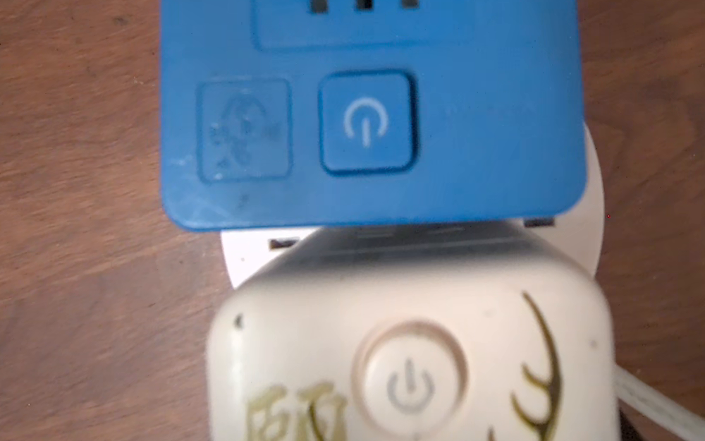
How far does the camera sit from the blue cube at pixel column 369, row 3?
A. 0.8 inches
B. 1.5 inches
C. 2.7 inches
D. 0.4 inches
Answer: C
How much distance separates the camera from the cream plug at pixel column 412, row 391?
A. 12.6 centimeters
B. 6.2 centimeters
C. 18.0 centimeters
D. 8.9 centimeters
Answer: B
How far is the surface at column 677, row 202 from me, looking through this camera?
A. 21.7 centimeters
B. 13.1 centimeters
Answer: B
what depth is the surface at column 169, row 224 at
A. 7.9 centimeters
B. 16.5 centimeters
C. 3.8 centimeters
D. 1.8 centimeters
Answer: B
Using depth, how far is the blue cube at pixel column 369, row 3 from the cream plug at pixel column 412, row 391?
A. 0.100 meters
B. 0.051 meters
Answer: B
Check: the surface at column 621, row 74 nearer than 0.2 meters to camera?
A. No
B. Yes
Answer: B
